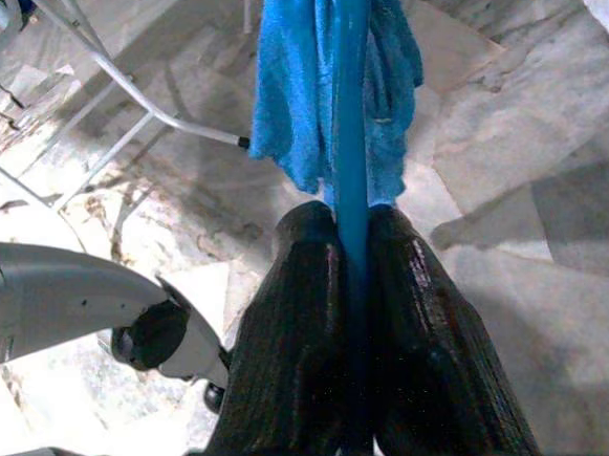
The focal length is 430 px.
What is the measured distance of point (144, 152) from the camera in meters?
1.178

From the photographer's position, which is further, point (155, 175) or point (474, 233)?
point (155, 175)

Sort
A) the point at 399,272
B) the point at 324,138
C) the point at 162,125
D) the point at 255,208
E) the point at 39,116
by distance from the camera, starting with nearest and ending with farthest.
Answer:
the point at 399,272, the point at 324,138, the point at 255,208, the point at 162,125, the point at 39,116

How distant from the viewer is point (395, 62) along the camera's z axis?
127 mm

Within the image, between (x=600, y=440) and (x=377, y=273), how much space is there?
2.488 feet

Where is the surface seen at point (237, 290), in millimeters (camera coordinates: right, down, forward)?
(-140, 131, 897)

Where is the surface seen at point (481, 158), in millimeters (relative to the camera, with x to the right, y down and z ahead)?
(371, -145, 875)

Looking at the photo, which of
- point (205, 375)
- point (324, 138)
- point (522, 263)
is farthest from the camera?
point (522, 263)

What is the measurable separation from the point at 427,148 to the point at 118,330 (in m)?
0.726

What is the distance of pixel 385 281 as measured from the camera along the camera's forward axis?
67 millimetres

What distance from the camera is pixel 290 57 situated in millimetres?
121

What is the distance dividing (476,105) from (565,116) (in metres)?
0.180

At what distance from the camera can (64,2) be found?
844 mm

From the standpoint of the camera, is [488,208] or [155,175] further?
[155,175]

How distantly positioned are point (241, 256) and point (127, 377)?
340 millimetres

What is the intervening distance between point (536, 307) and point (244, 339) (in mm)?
783

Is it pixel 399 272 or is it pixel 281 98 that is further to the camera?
pixel 281 98

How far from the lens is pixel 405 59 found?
0.426 ft

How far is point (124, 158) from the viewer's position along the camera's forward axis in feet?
3.910

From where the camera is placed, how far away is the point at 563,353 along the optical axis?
68.0 centimetres

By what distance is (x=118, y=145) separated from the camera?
3.324 ft

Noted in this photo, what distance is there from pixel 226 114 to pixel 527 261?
82.0 centimetres

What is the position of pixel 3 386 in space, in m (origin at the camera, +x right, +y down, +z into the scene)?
(-0.674, 0.354, 0.980)
